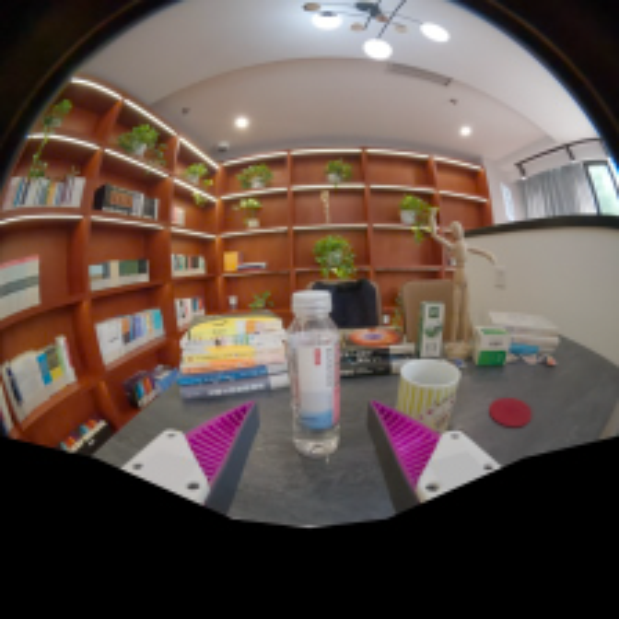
Estimate the camera's range to the grey table at (310, 476). Use a full sentence.

The estimated depth of the grey table at (310, 476) from the camera is 0.21 metres.

Looking at this photo, what's the depth of the pale ribbed cup at (426, 391)? Use a full sentence.

The pale ribbed cup at (426, 391) is at a depth of 0.22 metres.

Looking at this photo, what's the depth of point (490, 391)? Use a full sentence.

The depth of point (490, 391) is 0.33 metres.

Is point (446, 142) in front of point (117, 247), as seen from the camera?

No

Work out whether point (266, 169) or point (233, 402) is the more distant one. Use a full sentence.

Between point (266, 169) and point (233, 402), the one lying at greater depth is point (266, 169).

Depth of point (418, 247) from the viewer? Use a full sentence.

Point (418, 247) appears at a camera distance of 2.34 metres.

